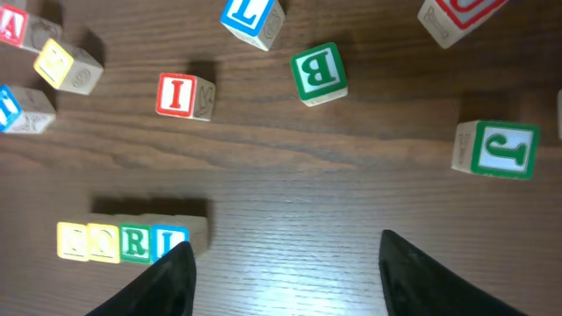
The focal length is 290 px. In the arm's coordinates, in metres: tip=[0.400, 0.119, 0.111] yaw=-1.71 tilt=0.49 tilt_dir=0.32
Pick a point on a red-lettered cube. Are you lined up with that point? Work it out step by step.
Red-lettered cube: pixel (186, 91)
Going straight down, the gripper lands at: (316, 205)
Error right in the image ≈ -0.087 m
Error up in the image ≈ 0.082 m
Image right, in the arm's axes = (cos(yaw), sin(yaw)) = (cos(-1.71), sin(-1.71)) = (-0.139, -0.990)
Image up, in the arm's axes = (-sin(yaw), cos(yaw)) = (0.990, -0.139)
Move = error right · image right + error up · image up = -0.087 · (-0.139, -0.990) + 0.082 · (0.990, -0.139) = (0.093, 0.075) m
New position = tip + move = (0.400, 0.119) + (0.093, 0.075) = (0.493, 0.194) m
Length of the move = √(0.093² + 0.075²) = 0.119 m
Lined up (within 0.02 m)? 0.119 ≥ 0.02, so no
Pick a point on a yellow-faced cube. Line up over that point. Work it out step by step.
Yellow-faced cube: pixel (73, 249)
Going straight down, the gripper lands at: (316, 205)
Error right in the image ≈ -0.192 m
Error up in the image ≈ -0.039 m
Image right, in the arm's axes = (cos(yaw), sin(yaw)) = (cos(-1.71), sin(-1.71)) = (-0.139, -0.990)
Image up, in the arm's axes = (-sin(yaw), cos(yaw)) = (0.990, -0.139)
Move = error right · image right + error up · image up = -0.192 · (-0.139, -0.990) + (-0.039) · (0.990, -0.139) = (-0.012, 0.196) m
New position = tip + move = (0.400, 0.119) + (-0.012, 0.196) = (0.388, 0.315) m
Length of the move = √((-0.012)² + 0.196²) = 0.196 m
Lined up already (within 0.02 m)? 0.196 ≥ 0.02, so no
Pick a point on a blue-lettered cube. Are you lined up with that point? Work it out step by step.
Blue-lettered cube: pixel (28, 114)
Going straight down, the gripper lands at: (316, 205)
Error right in the image ≈ -0.243 m
Error up in the image ≈ 0.072 m
Image right, in the arm's axes = (cos(yaw), sin(yaw)) = (cos(-1.71), sin(-1.71)) = (-0.139, -0.990)
Image up, in the arm's axes = (-sin(yaw), cos(yaw)) = (0.990, -0.139)
Move = error right · image right + error up · image up = -0.243 · (-0.139, -0.990) + 0.072 · (0.990, -0.139) = (0.105, 0.231) m
New position = tip + move = (0.400, 0.119) + (0.105, 0.231) = (0.505, 0.350) m
Length of the move = √(0.105² + 0.231²) = 0.254 m
Lined up (within 0.02 m)? 0.254 ≥ 0.02, so no
